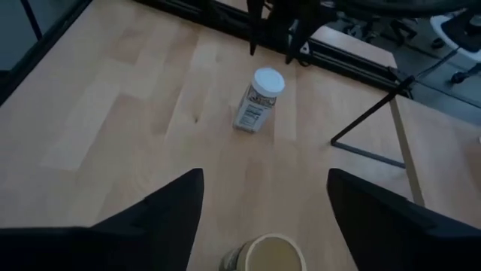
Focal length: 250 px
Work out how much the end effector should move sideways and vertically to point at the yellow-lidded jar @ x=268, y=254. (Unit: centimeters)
right by 1.2 centimeters; down by 11.6 centimeters
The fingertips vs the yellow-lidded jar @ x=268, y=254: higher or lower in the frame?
higher
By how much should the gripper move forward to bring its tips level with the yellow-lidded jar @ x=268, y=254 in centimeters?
roughly 6.8 centimeters
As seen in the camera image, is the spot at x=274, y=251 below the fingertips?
yes
